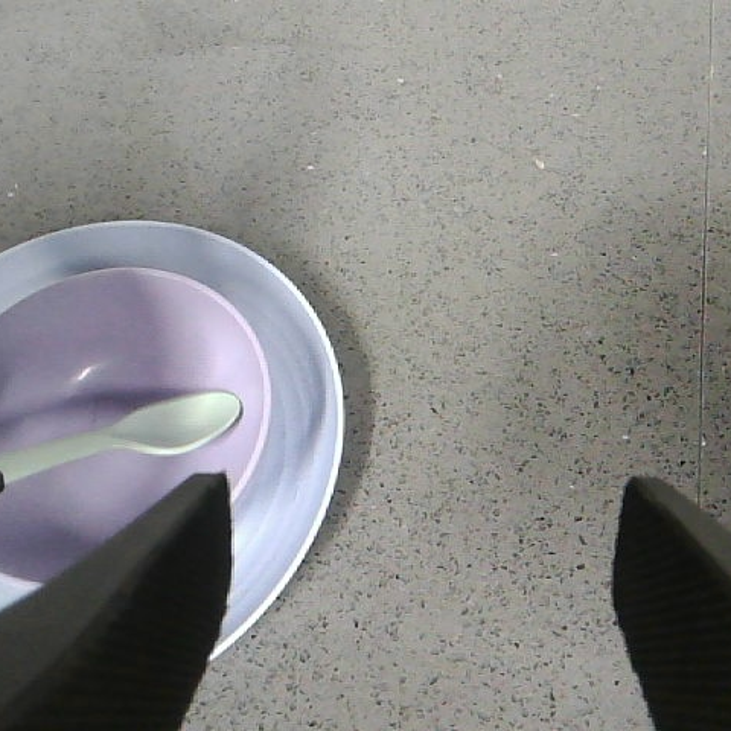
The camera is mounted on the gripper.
* **end effector tip to the bowl at <102, 343> distance (inches):** 11
* **forward distance from fingertips along the gripper's pointing direction to the plate at <279, 513> (inches):** 7
